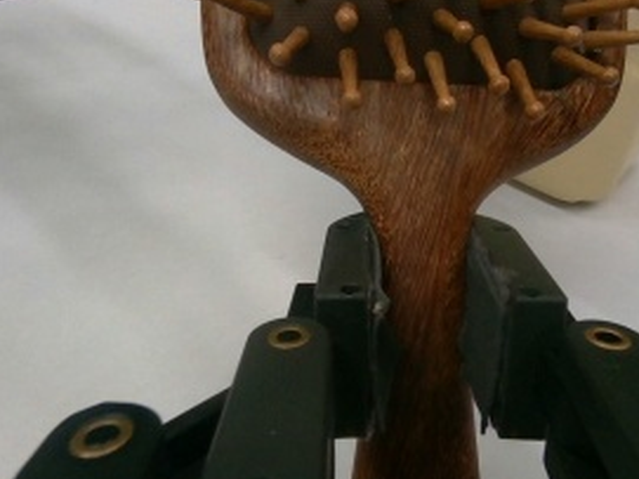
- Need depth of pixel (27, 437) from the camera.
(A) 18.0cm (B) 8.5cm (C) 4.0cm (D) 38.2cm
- (A)
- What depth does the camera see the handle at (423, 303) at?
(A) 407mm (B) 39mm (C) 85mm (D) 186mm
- (C)
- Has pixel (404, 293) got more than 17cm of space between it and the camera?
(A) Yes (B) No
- (B)
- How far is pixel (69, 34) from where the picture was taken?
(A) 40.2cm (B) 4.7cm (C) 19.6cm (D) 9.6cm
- (A)
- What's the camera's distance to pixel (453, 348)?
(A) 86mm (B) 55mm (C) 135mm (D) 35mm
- (A)
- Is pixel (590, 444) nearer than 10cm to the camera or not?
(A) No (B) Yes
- (B)
